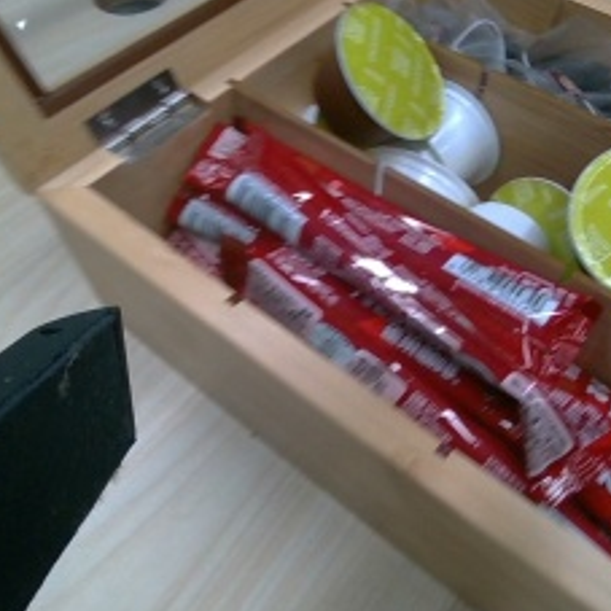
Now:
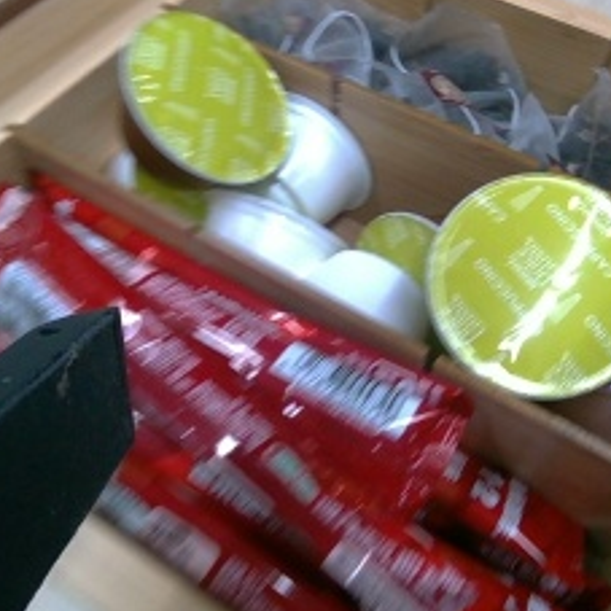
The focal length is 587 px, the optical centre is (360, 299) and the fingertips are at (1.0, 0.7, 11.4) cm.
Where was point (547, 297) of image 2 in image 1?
out of view
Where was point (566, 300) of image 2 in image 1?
out of view
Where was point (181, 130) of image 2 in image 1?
[373, 91]
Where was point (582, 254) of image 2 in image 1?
out of view
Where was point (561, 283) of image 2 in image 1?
out of view
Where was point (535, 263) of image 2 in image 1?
out of view
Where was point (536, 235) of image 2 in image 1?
out of view
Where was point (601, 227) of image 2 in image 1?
out of view
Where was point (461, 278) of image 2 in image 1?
[596, 213]
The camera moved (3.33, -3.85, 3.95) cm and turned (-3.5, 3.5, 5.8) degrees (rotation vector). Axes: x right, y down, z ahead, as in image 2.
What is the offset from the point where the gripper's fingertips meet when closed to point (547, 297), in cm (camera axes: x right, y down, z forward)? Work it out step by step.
Same point in image 1: out of view, so can't triangulate
Depth by eye ≈ 13.6 cm
Right of the camera = (x - centre x) · depth / focal length = (547 - 360) · 13.6 / 587 = 4.3 cm
Down from the camera = (y - centre y) · depth / focal length = (297 - 299) · 13.6 / 587 = 0.0 cm
Offset = (right, down, depth) - fingertips = (4.3, 0.0, 13.6) - (1.0, 0.7, 11.4) = (3.3, -0.7, 2.2) cm
If I closed now, would that point be between the fingertips? no
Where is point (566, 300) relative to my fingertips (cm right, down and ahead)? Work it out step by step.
Same point in image 1: out of view, so can't triangulate
Depth by eye ≈ 13.5 cm
Right of the camera = (x - centre x) · depth / focal length = (566 - 360) · 13.5 / 587 = 4.7 cm
Down from the camera = (y - centre y) · depth / focal length = (300 - 299) · 13.5 / 587 = 0.0 cm
Offset = (right, down, depth) - fingertips = (4.7, 0.0, 13.5) - (1.0, 0.7, 11.4) = (3.7, -0.7, 2.1) cm
If I closed now, would that point be between the fingertips? no
